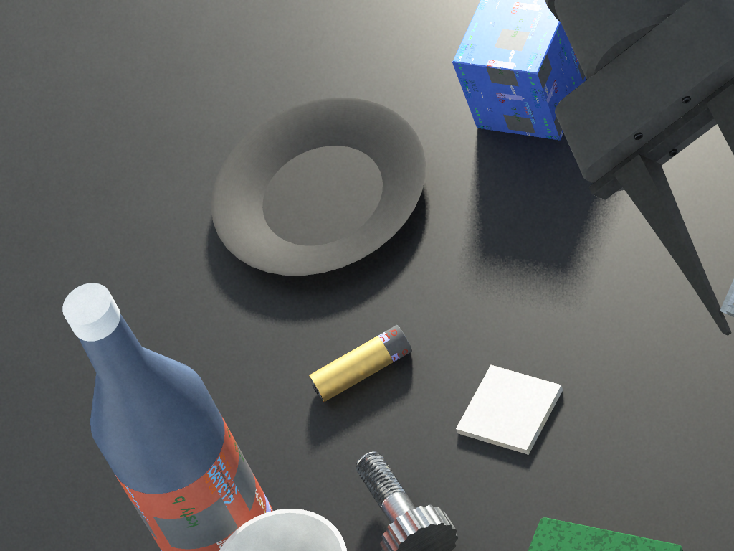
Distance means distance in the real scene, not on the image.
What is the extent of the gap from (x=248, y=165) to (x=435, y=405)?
26.4cm

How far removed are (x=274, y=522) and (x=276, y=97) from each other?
1.450 ft

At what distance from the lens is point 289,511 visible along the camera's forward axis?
74.93 inches

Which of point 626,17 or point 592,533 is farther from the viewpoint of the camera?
point 592,533

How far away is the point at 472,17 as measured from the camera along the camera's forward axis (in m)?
2.138

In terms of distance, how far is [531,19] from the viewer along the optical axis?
83.55 inches

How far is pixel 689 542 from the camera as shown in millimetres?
1928

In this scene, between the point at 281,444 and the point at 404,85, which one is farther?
the point at 404,85

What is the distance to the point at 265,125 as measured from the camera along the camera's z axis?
7.253 feet

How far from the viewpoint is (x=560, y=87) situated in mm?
2133

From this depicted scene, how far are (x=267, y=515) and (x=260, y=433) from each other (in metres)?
0.167

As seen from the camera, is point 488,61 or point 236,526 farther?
point 488,61

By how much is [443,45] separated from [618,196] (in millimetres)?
208

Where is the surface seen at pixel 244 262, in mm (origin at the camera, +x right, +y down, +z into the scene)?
(-86, -9, 2139)

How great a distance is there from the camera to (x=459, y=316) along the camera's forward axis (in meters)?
2.082

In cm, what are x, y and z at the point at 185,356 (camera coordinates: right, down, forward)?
(-12.8, 5.7, 212.5)

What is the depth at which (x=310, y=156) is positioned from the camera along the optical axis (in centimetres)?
219.8
